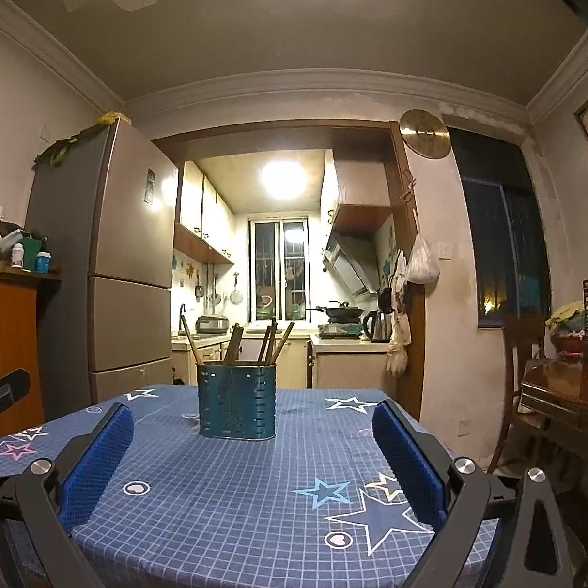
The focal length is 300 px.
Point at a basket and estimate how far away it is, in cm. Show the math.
Pixel: (235, 395)
Opposite edges: (198, 401), (274, 401)
Span in the image = 274 − 198 = 76 px
Physical span ≈ 14.0 cm
Distance from the camera = focal length × physical span ÷ span in the image = 300 × 14.0 ÷ 76 = 55.3 cm
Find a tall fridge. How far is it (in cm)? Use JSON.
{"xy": [103, 208], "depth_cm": 96.2}
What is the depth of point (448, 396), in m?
1.314
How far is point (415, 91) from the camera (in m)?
1.324
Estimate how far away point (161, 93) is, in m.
1.606
